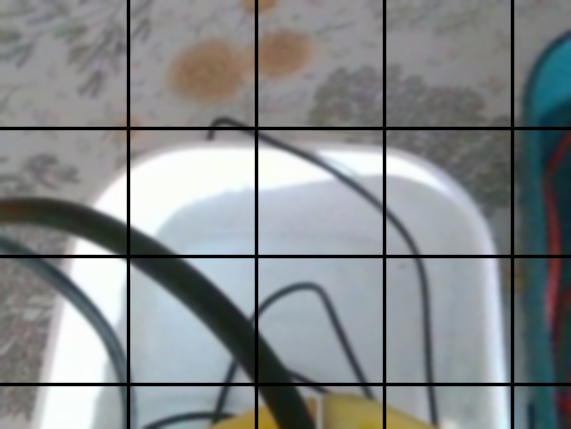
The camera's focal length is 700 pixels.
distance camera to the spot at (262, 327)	12.6 inches
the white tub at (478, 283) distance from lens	10.2 inches
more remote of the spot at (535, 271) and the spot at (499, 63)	the spot at (499, 63)
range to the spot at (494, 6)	14.9 inches
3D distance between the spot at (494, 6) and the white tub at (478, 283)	7.5 inches
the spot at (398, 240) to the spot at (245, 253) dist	2.8 inches
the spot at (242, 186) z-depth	12.2 inches
